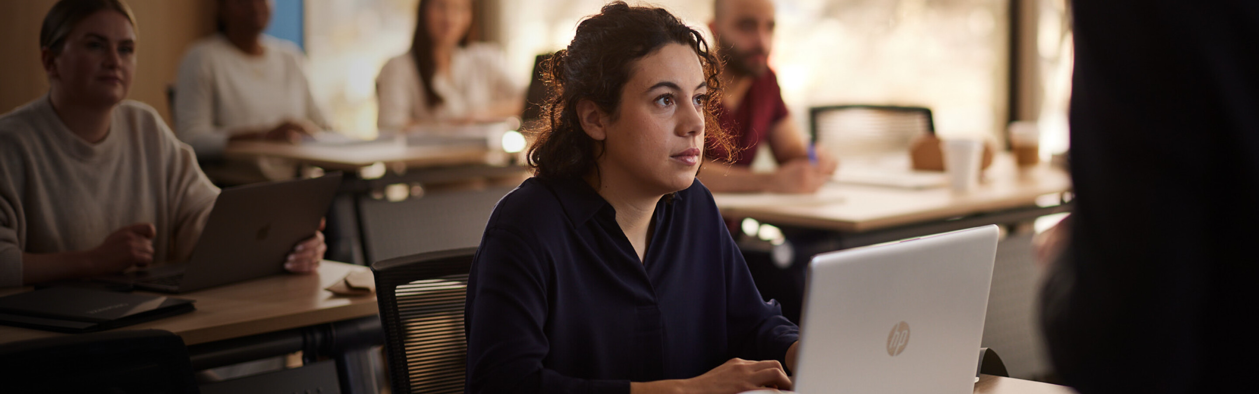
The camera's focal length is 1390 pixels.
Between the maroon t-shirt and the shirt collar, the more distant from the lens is the maroon t-shirt.
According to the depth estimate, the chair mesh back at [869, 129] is 433 cm from the camera.
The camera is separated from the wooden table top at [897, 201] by 328 cm.
